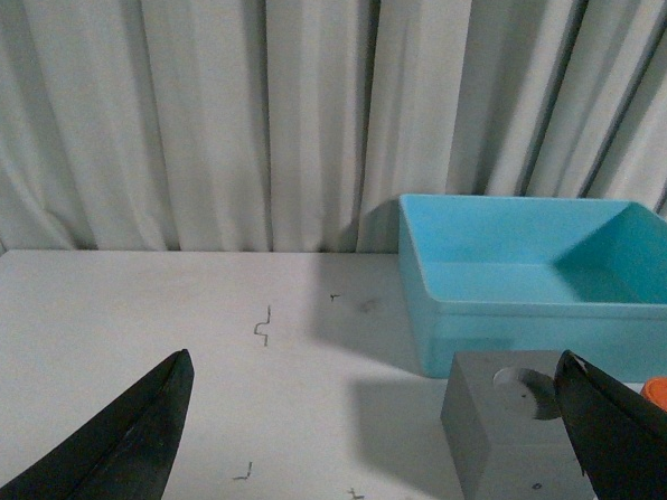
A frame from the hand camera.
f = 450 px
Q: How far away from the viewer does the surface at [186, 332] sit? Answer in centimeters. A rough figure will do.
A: 49 cm
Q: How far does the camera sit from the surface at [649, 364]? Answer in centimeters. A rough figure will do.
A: 43 cm
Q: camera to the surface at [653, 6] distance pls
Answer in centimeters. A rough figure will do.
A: 49 cm
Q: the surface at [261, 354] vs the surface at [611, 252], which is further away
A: The surface at [611, 252]
